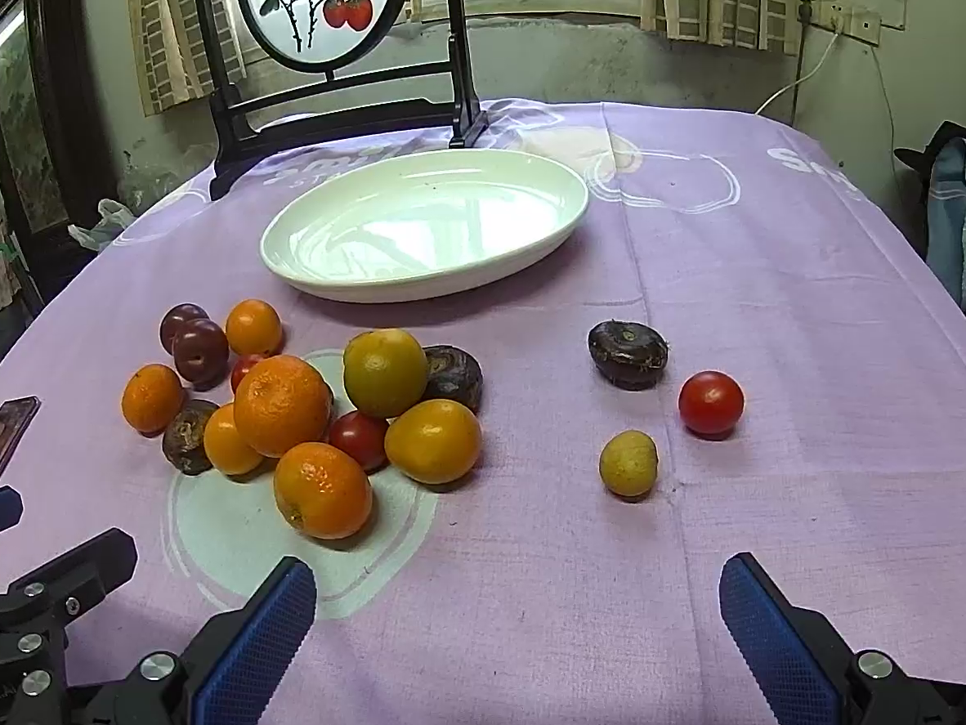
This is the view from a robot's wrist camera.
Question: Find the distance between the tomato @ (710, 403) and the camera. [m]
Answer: Roughly 0.216 m from the viewpoint.

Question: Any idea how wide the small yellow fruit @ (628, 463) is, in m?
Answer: Roughly 0.025 m.

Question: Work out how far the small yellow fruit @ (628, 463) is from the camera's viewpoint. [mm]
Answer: Close to 199 mm.

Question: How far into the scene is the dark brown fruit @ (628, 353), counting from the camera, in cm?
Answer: It's 24.5 cm away.

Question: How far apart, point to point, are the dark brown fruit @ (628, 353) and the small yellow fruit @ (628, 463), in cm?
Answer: About 6.9 cm apart.

